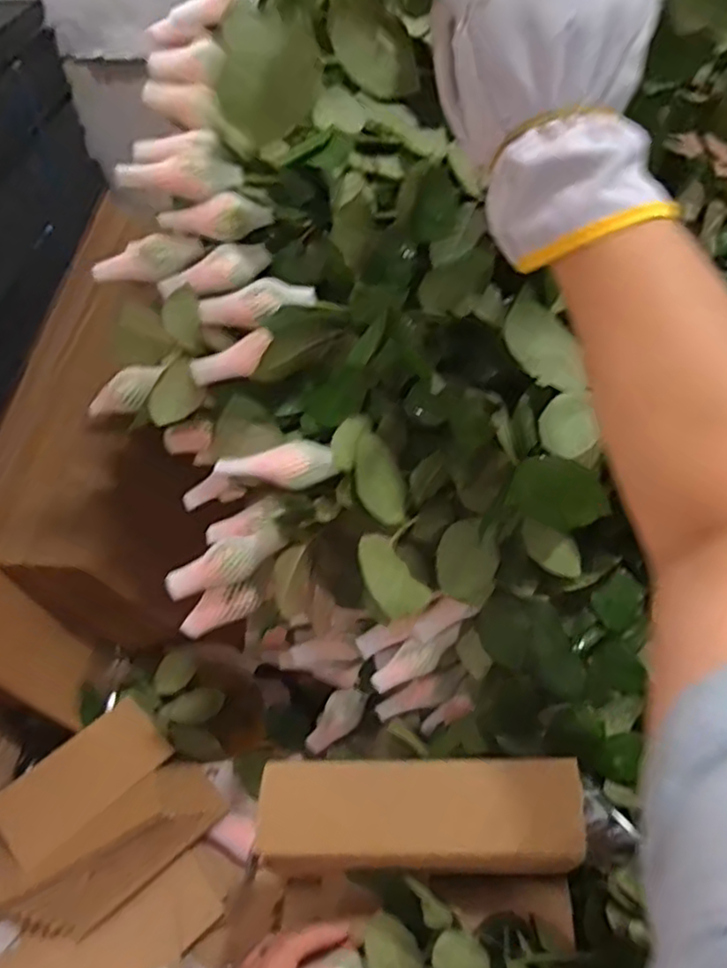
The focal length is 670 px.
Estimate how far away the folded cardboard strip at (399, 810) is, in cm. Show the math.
Edge pixels: (255, 816), (584, 816)
True size ≈ 21.1 cm
Size in the image = 584 − 255 = 329 px
Distance from the camera = focal length × true size / size in the image = 670 × 21.1 / 329 = 43.0 cm
